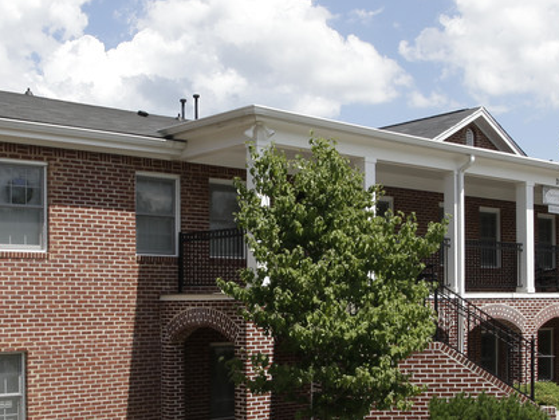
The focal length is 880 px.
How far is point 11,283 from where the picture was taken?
14.1m

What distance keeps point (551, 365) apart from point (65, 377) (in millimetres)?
16321

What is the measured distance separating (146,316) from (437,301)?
19.4 ft

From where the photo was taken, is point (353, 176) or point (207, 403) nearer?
point (353, 176)

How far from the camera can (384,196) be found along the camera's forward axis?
2106cm

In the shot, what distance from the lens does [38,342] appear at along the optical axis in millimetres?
14341

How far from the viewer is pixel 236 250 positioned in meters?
17.1

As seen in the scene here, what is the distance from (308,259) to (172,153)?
14.9 feet

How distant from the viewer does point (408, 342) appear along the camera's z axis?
13.0 meters

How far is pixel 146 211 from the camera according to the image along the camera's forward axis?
1620 centimetres

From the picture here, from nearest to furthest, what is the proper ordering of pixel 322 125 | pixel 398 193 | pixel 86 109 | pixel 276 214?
pixel 276 214 < pixel 322 125 < pixel 86 109 < pixel 398 193

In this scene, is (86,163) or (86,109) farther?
(86,109)

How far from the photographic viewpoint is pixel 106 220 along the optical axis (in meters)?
15.4

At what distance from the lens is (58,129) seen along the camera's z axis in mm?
14281

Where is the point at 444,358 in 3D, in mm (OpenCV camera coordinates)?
(2940, 2678, 15941)

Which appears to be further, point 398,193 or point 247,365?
point 398,193

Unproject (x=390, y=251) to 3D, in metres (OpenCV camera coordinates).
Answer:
(1.64, 0.62, 13.17)

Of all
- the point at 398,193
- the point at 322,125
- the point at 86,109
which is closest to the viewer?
the point at 322,125

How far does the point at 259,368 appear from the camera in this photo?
14.3 meters

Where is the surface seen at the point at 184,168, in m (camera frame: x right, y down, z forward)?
(-1.82, -0.78, 16.63)

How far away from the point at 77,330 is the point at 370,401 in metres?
5.18

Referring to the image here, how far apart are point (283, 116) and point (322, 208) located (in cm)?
233

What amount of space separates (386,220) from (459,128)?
7724mm
